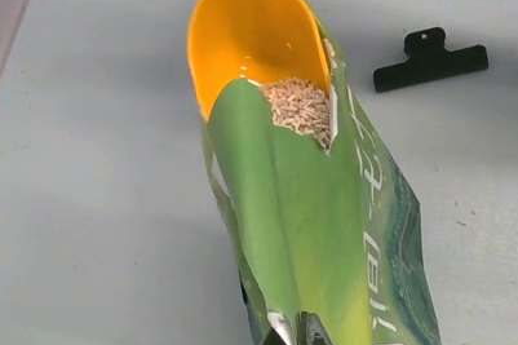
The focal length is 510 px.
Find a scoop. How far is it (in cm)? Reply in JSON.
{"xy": [252, 30], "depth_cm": 23.1}
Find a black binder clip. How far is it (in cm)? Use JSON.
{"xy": [430, 62], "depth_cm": 44.7}
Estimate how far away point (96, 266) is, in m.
0.48
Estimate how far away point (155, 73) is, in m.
0.52
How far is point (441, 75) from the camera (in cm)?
44.7
